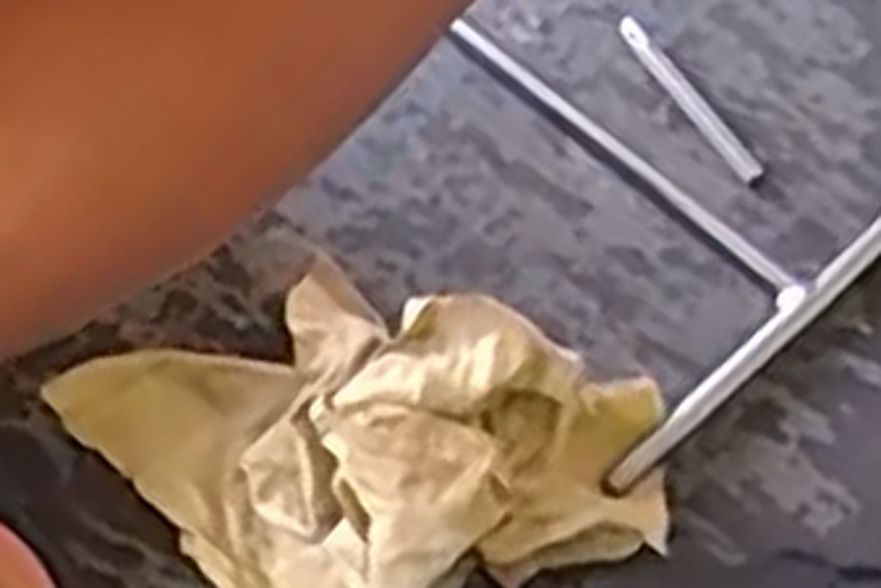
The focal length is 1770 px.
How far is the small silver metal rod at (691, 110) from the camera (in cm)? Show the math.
Edge pixels: (621, 19), (758, 182)
Actual size ≈ 7.7 cm
Size in the image = √((758 − 621)² + (182 − 19)²) = 213 px
Depth = focal length × actual size / size in the image = 1770 × 7.7 / 213 = 64.0 cm
